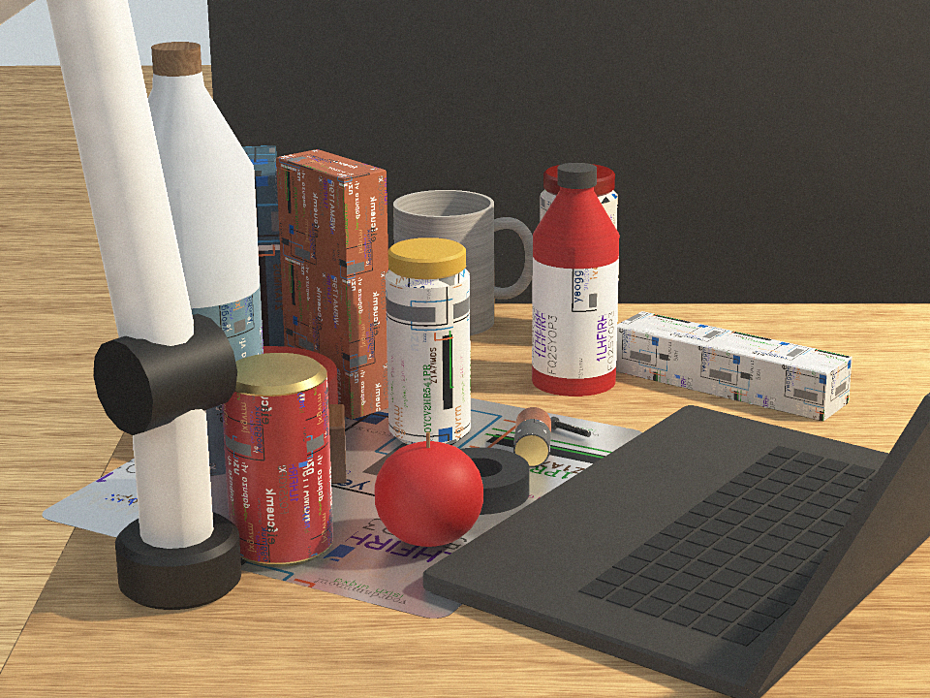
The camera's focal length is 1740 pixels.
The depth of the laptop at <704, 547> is 1.09 m.
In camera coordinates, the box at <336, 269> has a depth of 1.28 m.
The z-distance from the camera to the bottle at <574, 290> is 1.33 m.
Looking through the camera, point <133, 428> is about 1.01 m away.
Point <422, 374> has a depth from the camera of 1.24 m.
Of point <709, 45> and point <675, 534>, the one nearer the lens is point <675, 534>.
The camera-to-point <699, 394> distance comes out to 1.36 m.
